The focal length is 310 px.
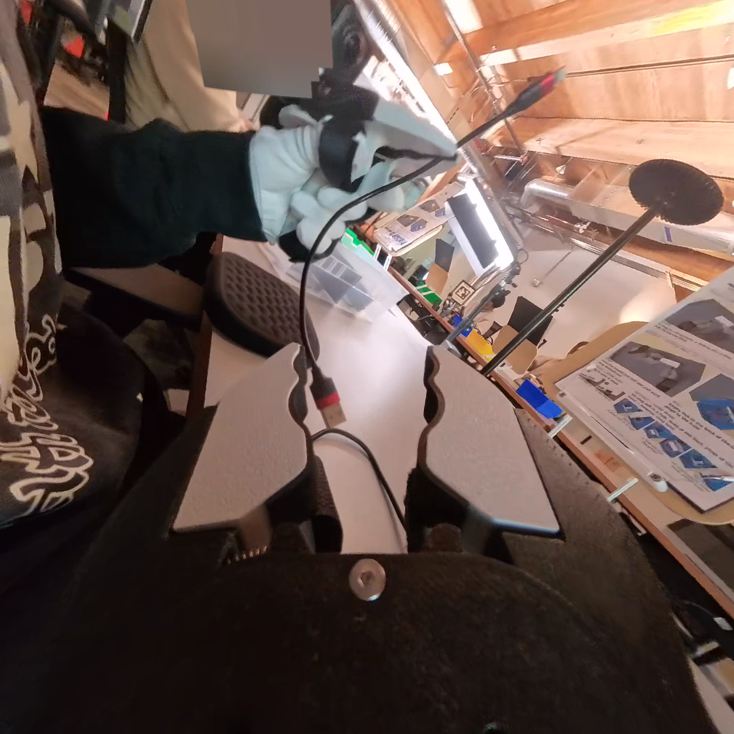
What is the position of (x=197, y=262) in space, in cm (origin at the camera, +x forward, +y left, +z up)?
(58.7, 32.4, 20.0)

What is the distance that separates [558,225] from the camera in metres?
4.52

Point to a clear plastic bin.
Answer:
(345, 286)

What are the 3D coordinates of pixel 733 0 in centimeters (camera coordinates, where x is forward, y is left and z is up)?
(170.9, -203.4, 203.2)

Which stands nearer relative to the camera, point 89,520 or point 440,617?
point 440,617

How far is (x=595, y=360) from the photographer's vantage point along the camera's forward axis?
2.053 ft

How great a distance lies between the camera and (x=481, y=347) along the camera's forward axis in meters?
2.46

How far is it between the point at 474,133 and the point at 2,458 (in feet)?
1.02

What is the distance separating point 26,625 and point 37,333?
14.3cm

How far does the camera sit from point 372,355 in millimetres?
518

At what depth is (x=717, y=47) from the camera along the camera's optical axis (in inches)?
89.43

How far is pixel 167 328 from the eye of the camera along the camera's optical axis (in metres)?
1.27

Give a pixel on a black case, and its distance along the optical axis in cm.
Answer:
(254,302), 31.7 cm

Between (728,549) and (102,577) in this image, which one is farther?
(728,549)

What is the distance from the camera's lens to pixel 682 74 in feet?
8.43

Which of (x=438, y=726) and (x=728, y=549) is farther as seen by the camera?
(x=728, y=549)

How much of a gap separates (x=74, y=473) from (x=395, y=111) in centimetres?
25.3

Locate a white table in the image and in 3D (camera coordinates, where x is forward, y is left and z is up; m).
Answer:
[377,377], at (0.459, -0.016, -0.016)

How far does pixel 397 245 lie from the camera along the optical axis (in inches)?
50.18

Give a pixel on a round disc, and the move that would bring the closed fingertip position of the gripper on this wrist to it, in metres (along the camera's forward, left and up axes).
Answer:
(675, 190), offset (1.260, -1.407, 0.795)

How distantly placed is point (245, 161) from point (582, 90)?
4943 millimetres
